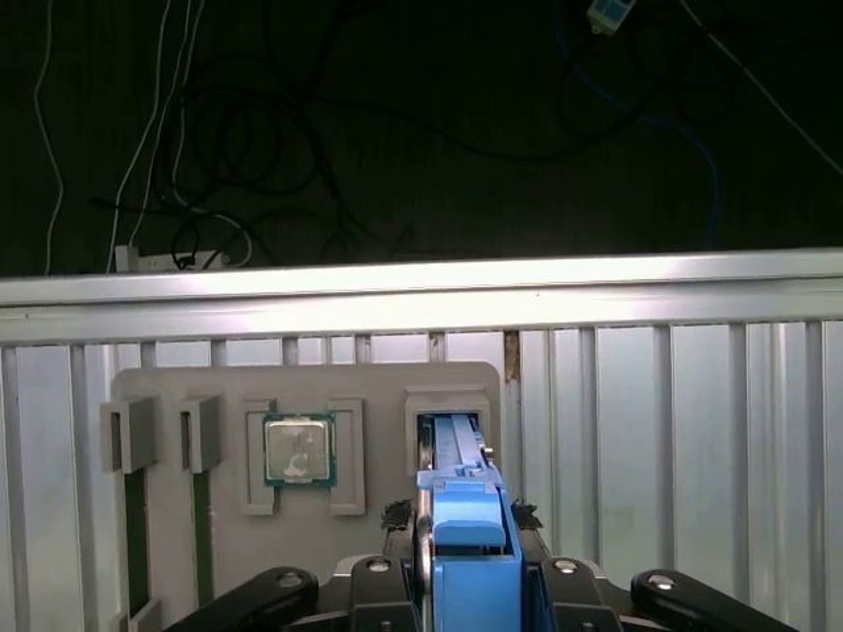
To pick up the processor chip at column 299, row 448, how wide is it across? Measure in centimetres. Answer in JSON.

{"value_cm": 3.6}

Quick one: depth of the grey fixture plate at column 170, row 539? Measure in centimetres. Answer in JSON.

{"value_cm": 27.6}

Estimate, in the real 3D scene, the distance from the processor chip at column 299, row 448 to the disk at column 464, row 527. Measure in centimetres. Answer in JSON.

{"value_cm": 16.1}

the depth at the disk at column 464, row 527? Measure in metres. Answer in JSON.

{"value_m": 0.118}

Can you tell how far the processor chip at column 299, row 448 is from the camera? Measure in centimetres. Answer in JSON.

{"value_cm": 26.2}

